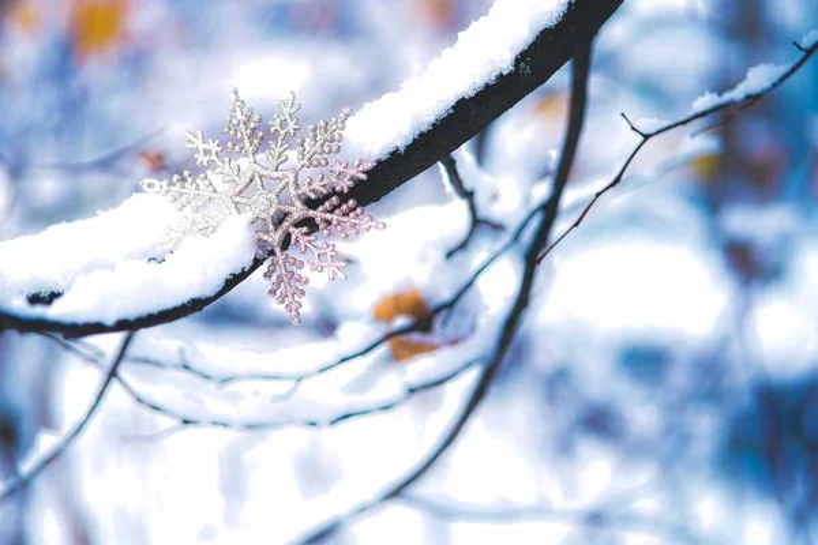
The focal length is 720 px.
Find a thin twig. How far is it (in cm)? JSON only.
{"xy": [469, 203], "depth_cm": 39.6}
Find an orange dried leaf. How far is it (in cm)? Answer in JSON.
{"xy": [401, 305], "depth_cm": 47.5}
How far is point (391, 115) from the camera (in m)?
0.274
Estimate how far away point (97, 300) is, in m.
0.267
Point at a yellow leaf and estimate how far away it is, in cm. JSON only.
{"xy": [415, 312], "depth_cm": 47.8}
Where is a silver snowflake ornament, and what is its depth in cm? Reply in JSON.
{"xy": [273, 192], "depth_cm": 27.4}
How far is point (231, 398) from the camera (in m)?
0.414
